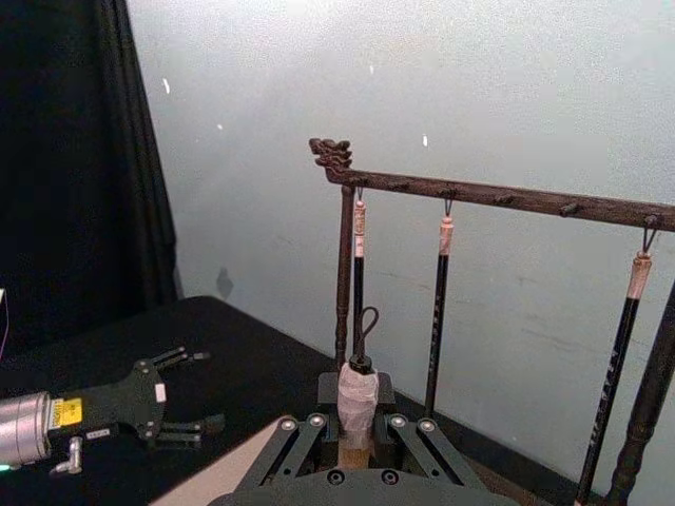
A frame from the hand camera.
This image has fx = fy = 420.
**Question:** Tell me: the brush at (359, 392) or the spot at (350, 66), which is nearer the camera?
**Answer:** brush at (359, 392)

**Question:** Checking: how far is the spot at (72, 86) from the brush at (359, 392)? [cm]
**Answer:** 95.9

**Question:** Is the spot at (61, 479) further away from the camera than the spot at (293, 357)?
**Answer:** no

